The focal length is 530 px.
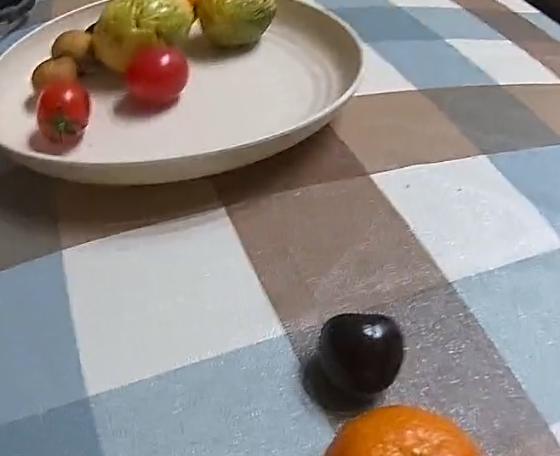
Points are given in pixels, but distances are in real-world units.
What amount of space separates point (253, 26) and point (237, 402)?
0.216m

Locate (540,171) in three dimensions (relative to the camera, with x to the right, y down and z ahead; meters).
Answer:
(0.130, -0.033, 0.243)

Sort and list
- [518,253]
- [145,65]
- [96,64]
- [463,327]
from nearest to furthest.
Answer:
[463,327] < [518,253] < [145,65] < [96,64]

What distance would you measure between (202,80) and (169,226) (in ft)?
0.355

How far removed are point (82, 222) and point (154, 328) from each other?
2.49 inches

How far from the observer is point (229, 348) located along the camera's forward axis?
0.533 feet

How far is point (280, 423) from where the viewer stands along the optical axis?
0.145 metres

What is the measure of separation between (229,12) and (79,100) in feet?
0.329

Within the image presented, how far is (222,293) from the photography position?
178 mm

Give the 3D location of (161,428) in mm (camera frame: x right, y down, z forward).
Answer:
(-36, 56, 142)

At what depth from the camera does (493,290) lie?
0.604 ft

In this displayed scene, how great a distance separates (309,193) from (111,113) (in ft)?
0.368

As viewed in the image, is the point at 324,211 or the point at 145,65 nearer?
the point at 324,211

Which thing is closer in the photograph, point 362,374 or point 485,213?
point 362,374

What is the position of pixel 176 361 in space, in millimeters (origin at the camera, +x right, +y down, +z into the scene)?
(-33, 41, 158)

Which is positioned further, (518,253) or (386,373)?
(518,253)

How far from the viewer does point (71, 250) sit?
191 millimetres

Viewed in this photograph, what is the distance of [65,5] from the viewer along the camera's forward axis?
38.3cm

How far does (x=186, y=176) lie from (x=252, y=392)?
3.42 inches

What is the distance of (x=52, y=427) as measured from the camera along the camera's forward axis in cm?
14.0

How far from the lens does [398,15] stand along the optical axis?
0.376 meters

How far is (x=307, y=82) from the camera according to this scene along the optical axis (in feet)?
0.906

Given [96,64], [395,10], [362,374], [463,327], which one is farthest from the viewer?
[395,10]
